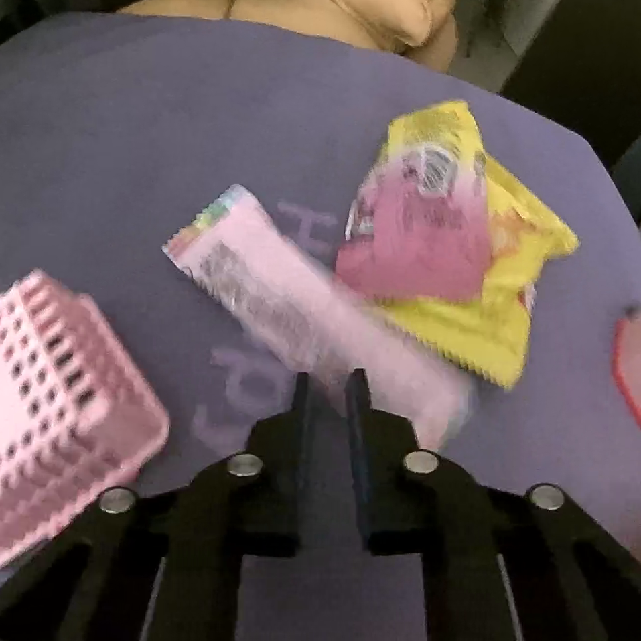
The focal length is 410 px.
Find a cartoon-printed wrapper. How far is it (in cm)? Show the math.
Position in the image: (287, 299)
Opposite edges: (287, 365), (349, 291)
Size in the image = √((349 − 287)² + (365 − 291)²) = 97 px
Real size ≈ 3.4 cm
Depth = focal length × real size / size in the image = 410 × 3.4 / 97 = 14.4 cm
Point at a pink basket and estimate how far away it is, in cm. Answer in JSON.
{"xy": [30, 411], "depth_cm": 7.2}
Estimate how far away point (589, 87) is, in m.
0.459
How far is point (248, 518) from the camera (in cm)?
6.5
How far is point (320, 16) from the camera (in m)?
0.374
